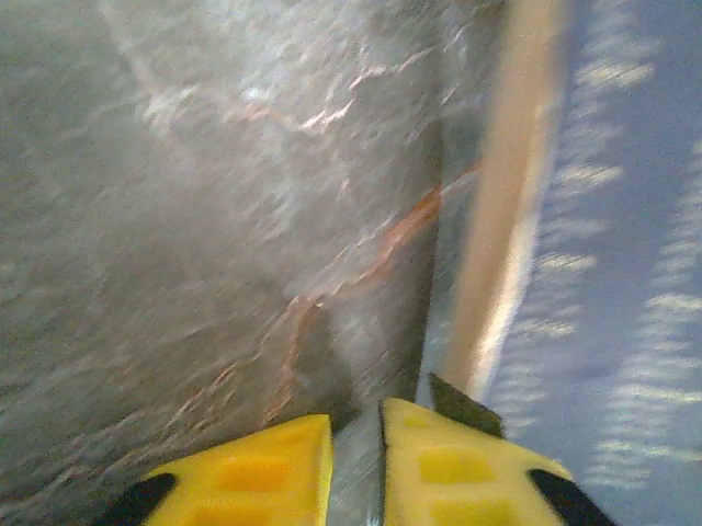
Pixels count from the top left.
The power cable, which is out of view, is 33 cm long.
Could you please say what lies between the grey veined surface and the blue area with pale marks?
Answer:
A tan strip runs between the grey veined surface and the blue area.
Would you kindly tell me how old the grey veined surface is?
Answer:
I'm sorry, but the photo can't show how old the grey veined surface is.
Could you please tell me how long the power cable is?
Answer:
The power cable is 33 cm long.
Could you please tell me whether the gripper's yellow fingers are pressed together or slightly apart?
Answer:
The yellow fingers are slightly apart, with a gap between them.
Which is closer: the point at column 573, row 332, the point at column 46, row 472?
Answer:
The point at column 46, row 472.
